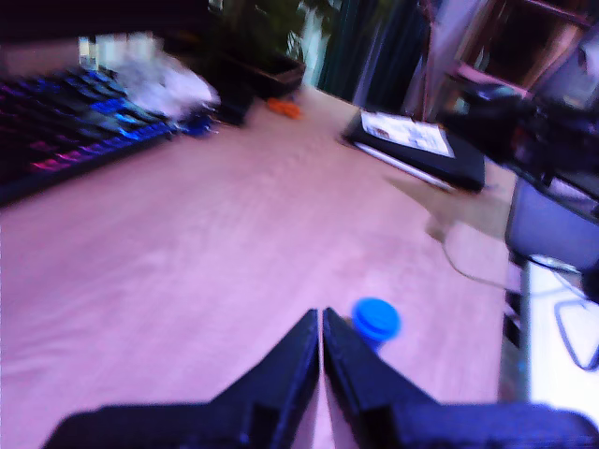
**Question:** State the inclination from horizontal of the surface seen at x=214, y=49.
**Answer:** Roughly 87°.

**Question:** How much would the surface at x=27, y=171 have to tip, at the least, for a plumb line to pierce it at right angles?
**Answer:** Roughly 66°.

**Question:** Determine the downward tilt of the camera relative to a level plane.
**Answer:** Roughly 36°.

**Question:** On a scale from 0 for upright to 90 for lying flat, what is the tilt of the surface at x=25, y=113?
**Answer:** Roughly 84°.

